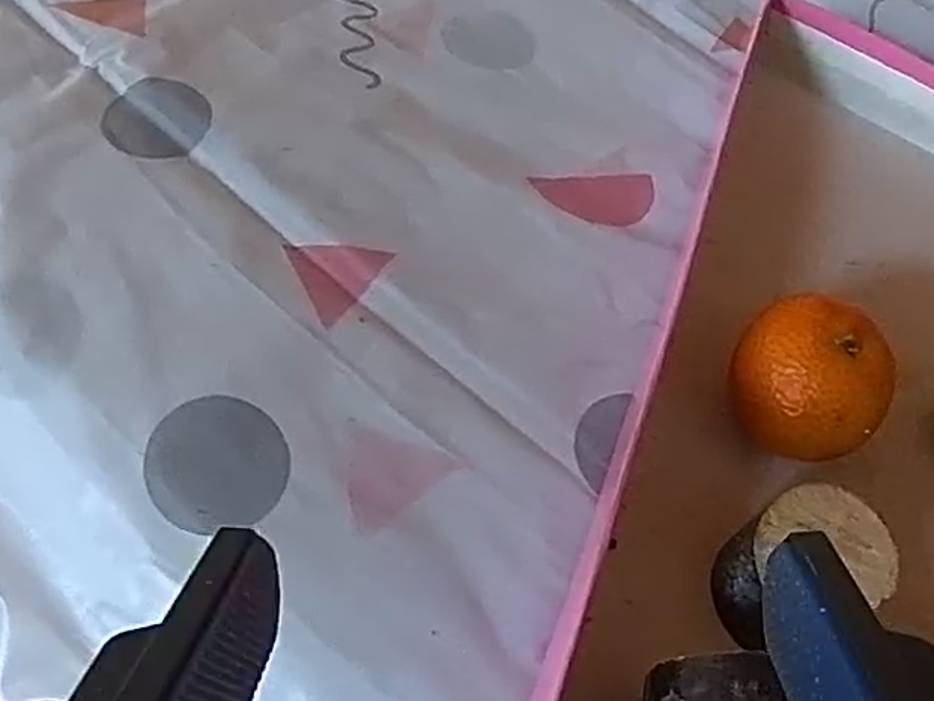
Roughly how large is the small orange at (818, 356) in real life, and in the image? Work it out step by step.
True size ≈ 3.6 cm
Edge pixels: (786, 456), (837, 301)
Size in pixels = sqrt((837 - 786)^2 + (456 - 301)^2) = 163 px
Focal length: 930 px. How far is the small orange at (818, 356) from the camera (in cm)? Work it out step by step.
Depth = focal length * true size / size in pixels = 930 * 3.6 / 163 = 20.5 cm
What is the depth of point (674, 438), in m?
0.212
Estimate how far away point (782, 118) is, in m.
0.296
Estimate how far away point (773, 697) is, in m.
0.144
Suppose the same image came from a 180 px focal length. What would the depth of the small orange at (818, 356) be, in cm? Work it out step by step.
Depth = focal length * true size / size in pixels = 180 * 3.6 / 163 = 4.0 cm
